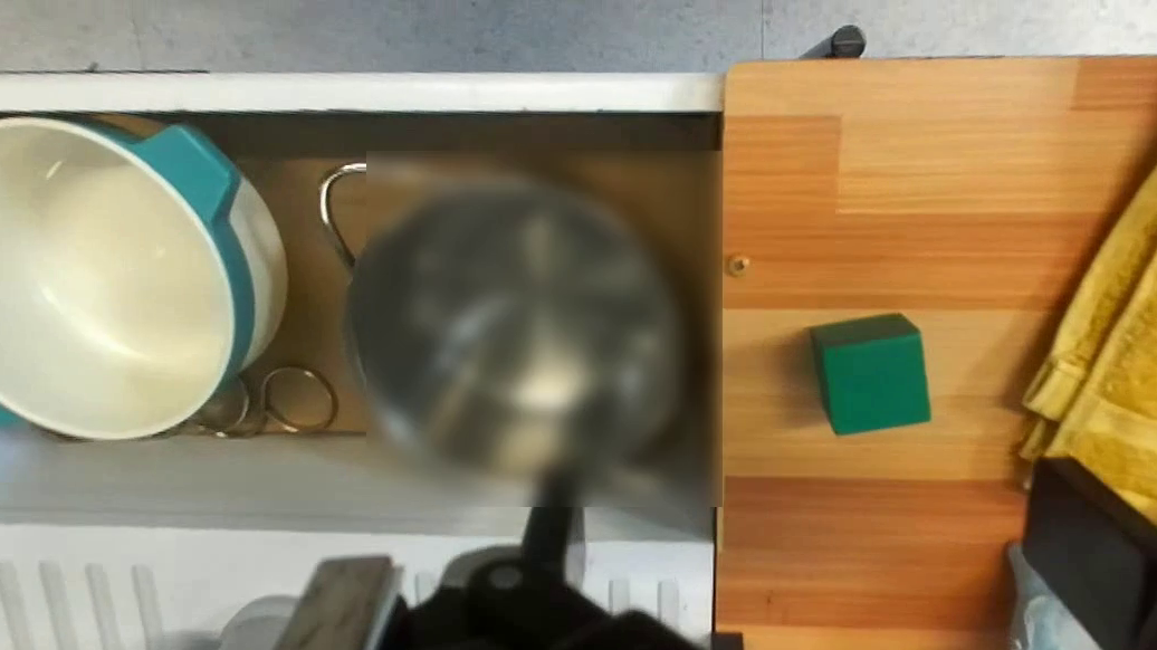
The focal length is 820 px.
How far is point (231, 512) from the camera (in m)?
0.321
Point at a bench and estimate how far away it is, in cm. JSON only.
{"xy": [909, 537], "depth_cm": 29.1}
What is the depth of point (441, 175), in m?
0.351
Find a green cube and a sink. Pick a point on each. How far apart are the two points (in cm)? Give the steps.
Green cube: at (873, 378), depth: about 24.7 cm
Sink: at (341, 92), depth: about 27.0 cm
Offset in the image plane: about 19.5 cm
Depth offset = 27.0 - 24.7 = 2.3 cm
Total distance = sqrt(offset in the image plane^2 + depth offset^2) = sqrt(19.5^2 + 2.3^2) = 19.6 cm
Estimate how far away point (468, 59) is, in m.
0.796
